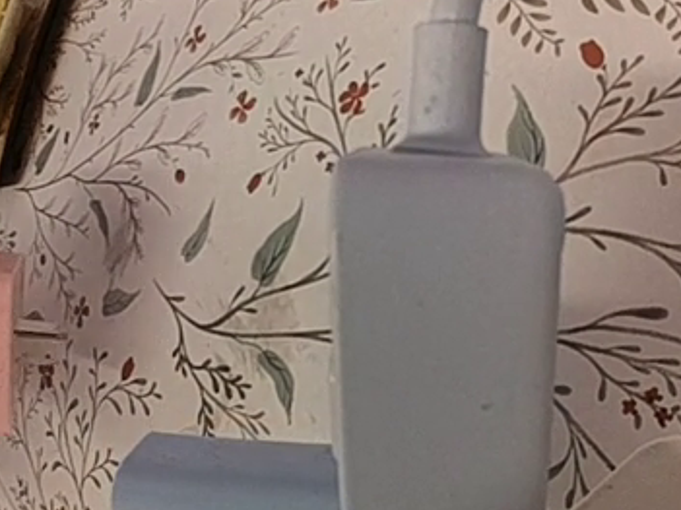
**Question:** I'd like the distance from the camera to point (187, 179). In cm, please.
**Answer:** 27.0cm

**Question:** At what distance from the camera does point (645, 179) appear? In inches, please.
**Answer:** 5.9in

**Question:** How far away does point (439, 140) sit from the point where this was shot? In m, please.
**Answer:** 0.083m

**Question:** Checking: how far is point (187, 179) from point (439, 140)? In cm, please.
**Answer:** 20.3cm

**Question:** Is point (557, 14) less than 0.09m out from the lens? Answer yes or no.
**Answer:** no

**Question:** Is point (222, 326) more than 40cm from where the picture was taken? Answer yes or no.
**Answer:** no

